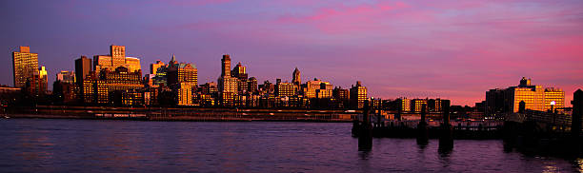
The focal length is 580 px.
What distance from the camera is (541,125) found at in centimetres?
7544

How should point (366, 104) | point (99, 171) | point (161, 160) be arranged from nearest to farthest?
1. point (99, 171)
2. point (161, 160)
3. point (366, 104)

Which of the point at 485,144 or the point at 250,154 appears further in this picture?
the point at 485,144

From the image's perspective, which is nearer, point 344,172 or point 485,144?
point 344,172

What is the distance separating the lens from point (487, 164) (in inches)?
2132

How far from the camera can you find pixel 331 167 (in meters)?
50.5

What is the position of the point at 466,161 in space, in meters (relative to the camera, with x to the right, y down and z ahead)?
(17.01, 7.28, 56.62)

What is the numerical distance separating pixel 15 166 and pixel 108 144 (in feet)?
76.7

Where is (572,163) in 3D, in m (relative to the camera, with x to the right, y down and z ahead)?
(25.46, 6.96, 52.81)

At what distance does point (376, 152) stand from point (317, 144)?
53.4ft

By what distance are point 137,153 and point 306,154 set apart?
58.5ft

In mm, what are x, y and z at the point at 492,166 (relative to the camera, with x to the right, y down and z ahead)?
(18263, 7331, 53000)

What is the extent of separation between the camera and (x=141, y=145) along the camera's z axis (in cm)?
7125

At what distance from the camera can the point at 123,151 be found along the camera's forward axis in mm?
63500

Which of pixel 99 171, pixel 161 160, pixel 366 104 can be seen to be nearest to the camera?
pixel 99 171

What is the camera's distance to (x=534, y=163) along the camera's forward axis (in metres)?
53.8

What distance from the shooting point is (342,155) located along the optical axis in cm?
6169

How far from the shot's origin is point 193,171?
46.8 m

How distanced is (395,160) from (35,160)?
112ft

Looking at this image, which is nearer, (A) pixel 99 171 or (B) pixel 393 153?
(A) pixel 99 171

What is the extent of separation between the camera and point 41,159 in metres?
54.7

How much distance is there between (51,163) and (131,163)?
23.0ft

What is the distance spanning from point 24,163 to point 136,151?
1448 centimetres
